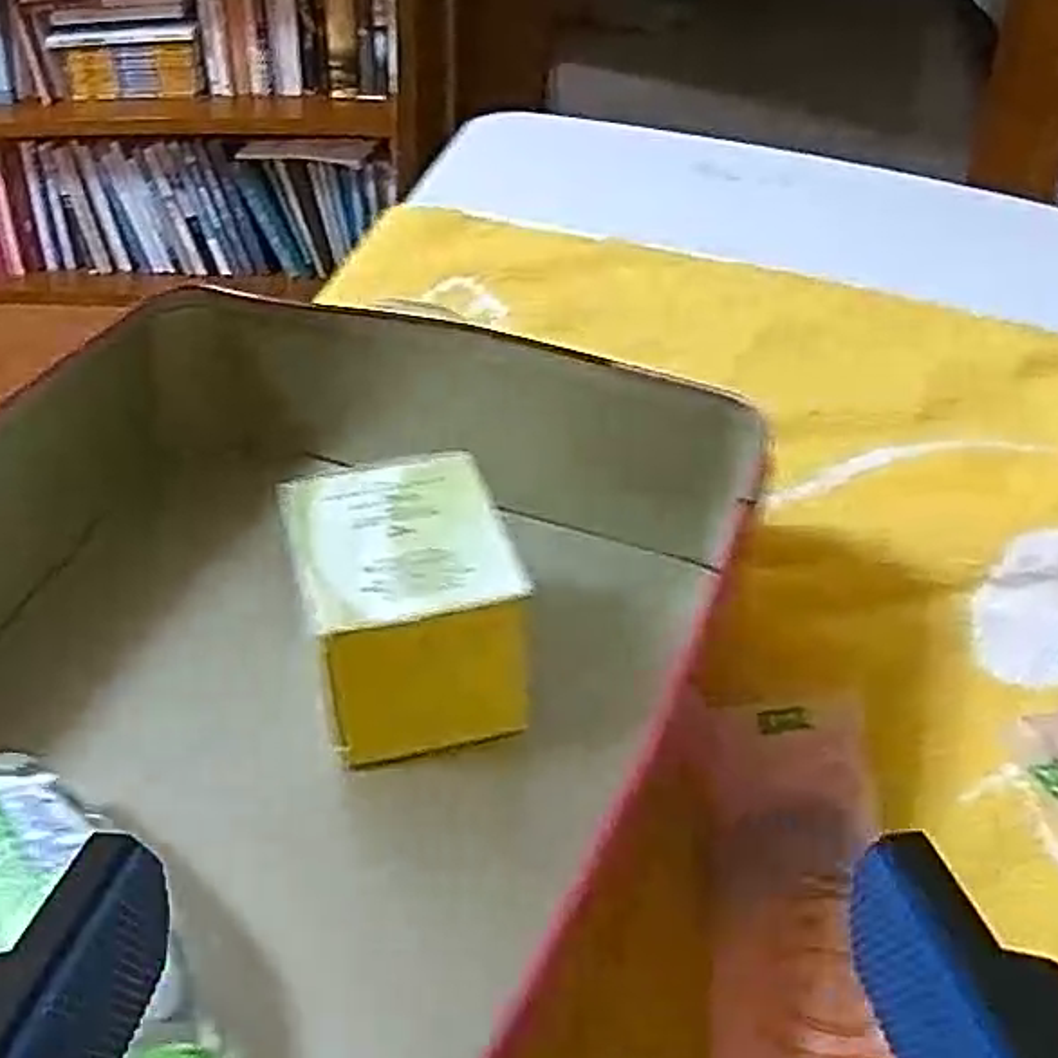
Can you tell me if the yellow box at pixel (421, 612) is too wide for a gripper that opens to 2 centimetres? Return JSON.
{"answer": true}
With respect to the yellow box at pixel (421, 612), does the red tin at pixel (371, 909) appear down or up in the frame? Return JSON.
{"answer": "down"}
